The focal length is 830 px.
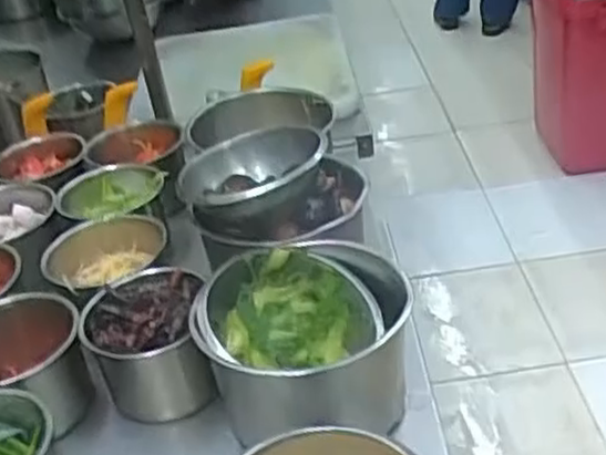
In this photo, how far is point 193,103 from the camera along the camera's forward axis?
1167 mm

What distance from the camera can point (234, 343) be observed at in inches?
27.00

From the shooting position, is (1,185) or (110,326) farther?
(1,185)

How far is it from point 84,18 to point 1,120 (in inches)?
17.96

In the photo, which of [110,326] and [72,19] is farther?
[72,19]

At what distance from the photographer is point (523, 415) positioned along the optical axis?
1706 millimetres

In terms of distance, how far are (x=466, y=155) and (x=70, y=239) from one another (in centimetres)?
203.9

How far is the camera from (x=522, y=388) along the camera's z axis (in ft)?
5.810

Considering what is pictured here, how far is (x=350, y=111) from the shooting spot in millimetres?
1131

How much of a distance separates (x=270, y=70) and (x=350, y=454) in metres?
0.581

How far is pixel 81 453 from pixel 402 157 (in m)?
1.970

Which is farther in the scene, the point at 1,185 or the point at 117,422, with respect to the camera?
the point at 1,185

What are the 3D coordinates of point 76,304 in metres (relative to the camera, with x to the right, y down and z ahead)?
(-0.209, 0.072, 0.781)

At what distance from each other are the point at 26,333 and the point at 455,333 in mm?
1257

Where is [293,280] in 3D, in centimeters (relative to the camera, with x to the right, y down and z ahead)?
(-0.9, 4.7, 73.4)

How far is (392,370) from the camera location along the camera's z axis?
2.294ft

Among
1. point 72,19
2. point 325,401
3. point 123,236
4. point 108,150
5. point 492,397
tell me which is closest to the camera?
point 325,401

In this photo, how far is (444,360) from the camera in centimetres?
181.5

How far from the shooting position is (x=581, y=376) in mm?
1705

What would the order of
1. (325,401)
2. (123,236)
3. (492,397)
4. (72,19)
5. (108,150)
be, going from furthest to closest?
(492,397) → (72,19) → (108,150) → (123,236) → (325,401)

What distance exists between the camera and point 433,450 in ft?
2.316

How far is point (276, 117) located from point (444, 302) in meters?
1.119

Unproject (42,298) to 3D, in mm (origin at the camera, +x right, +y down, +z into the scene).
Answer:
(-238, 65, 771)
